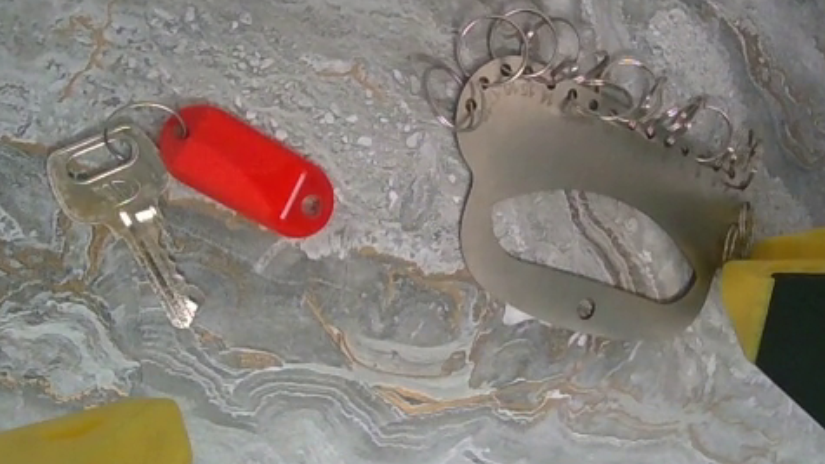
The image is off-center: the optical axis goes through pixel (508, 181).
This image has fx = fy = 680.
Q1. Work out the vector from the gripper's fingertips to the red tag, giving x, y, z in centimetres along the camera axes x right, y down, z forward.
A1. (-7.5, -4.1, 8.3)

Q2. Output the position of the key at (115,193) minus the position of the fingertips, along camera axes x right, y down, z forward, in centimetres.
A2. (-9.8, -3.2, 7.4)

